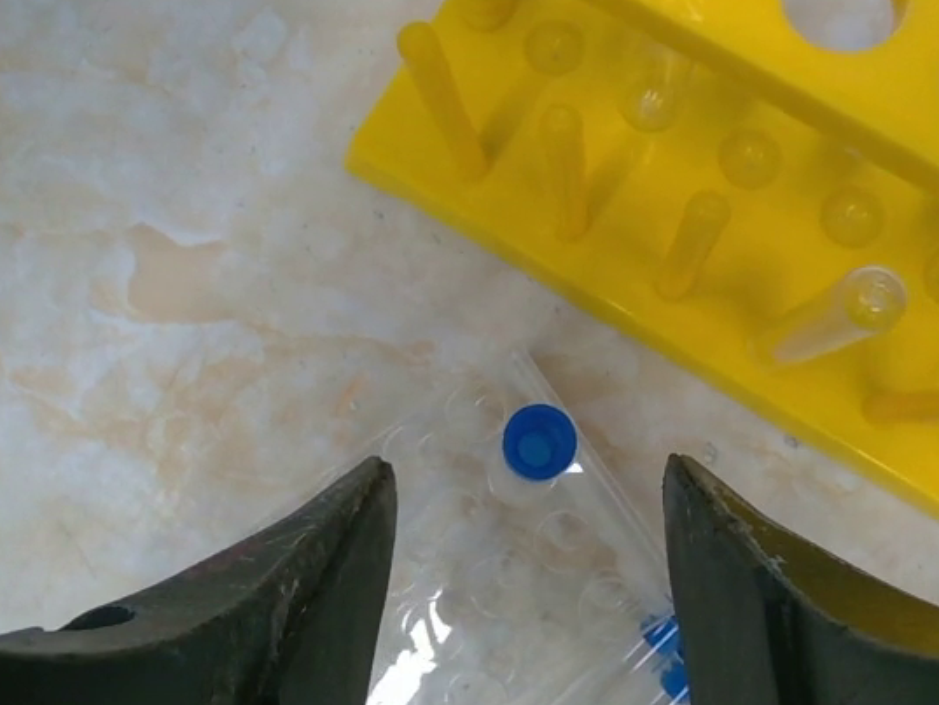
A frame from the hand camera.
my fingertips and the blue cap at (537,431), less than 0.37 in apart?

Nope.

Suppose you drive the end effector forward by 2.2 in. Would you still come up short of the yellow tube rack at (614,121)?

Yep.

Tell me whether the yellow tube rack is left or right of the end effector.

Right for the yellow tube rack.

